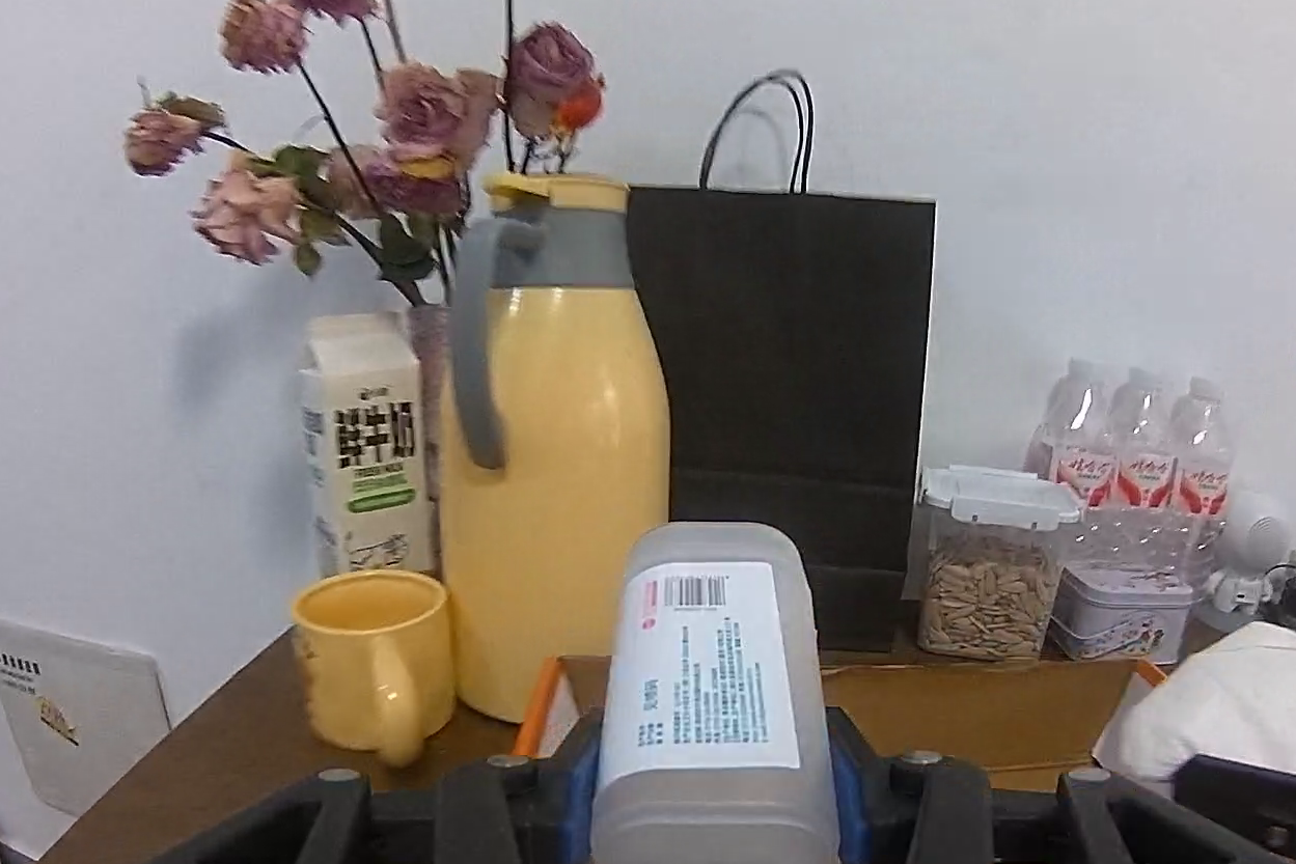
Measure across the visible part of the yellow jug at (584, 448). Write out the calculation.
Real size ≈ 13.2 cm
Edges: (439, 448), (669, 448)
Apparent size = 669 − 439 = 230 px
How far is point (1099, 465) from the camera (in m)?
0.590
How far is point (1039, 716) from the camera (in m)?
0.399
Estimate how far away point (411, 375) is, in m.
0.493
